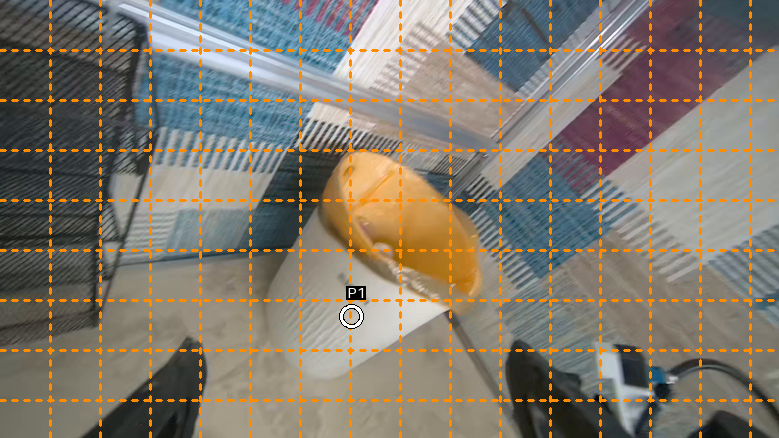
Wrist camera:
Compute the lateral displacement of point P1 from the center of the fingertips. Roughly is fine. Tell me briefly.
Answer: Best guess: 10 mm left.
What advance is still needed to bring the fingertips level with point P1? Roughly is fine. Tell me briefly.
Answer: Roughly 231 mm ahead of the tips.
